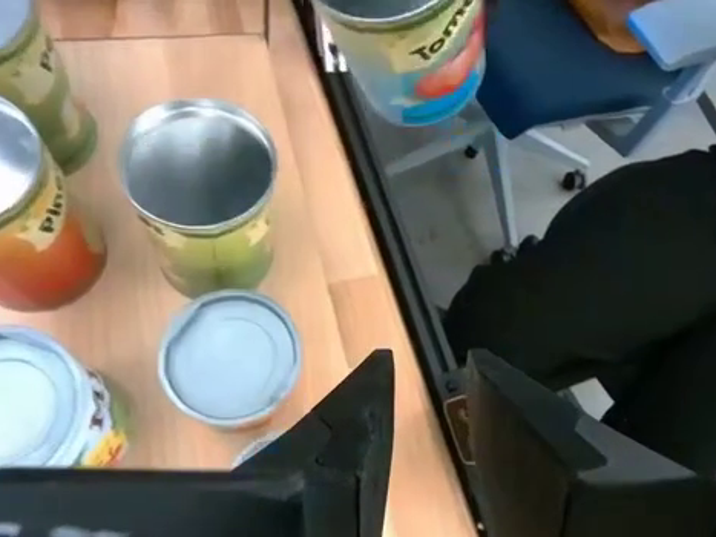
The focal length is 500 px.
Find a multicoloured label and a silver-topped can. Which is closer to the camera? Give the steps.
Multicoloured label: pixel (416, 62), depth ≈ 17.4 cm
Silver-topped can: pixel (198, 151), depth ≈ 21.8 cm
Comparison: 17.4 < 21.8
Closer to the camera: multicoloured label
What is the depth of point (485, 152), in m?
1.341
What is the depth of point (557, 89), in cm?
88.2
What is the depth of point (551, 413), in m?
0.074
